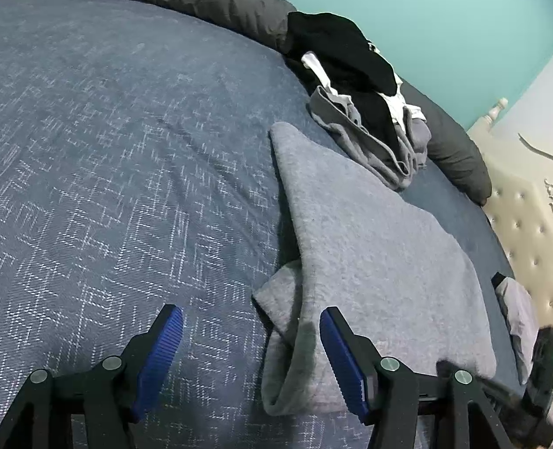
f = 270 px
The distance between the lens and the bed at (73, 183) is 132 millimeters.
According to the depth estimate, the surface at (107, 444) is 36 millimeters from the camera.
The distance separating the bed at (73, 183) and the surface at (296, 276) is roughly 156 millimeters.
